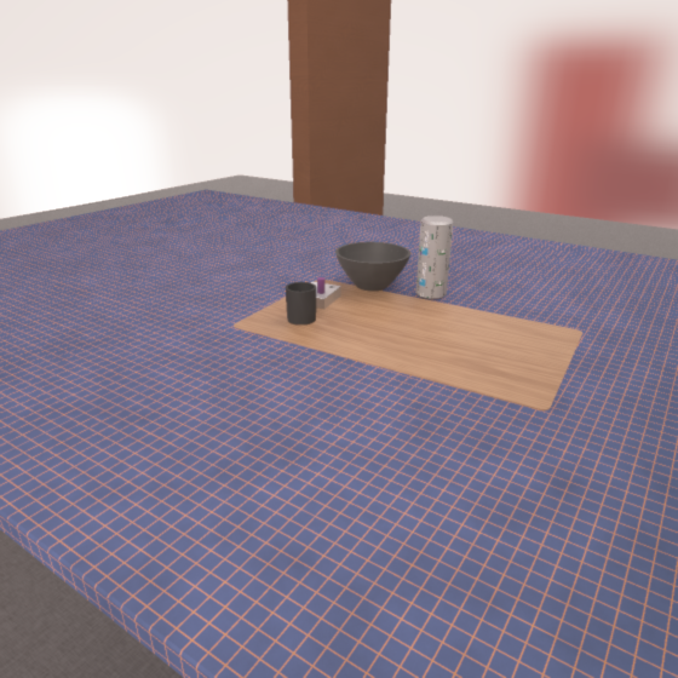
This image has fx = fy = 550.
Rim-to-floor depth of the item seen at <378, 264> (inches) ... 2.2 in
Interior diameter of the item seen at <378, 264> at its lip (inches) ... 4.9 in
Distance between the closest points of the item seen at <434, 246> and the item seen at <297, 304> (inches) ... 7.8 in
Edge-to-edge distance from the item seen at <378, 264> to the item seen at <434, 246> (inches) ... 0.7 in
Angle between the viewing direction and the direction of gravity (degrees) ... 65°
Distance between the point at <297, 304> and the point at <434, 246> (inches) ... 9.9 in
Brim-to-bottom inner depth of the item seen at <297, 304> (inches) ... 1.8 in
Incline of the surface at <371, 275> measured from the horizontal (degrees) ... 60°
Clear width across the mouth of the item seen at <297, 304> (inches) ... 1.6 in
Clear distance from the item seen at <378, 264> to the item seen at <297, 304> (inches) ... 4.2 in
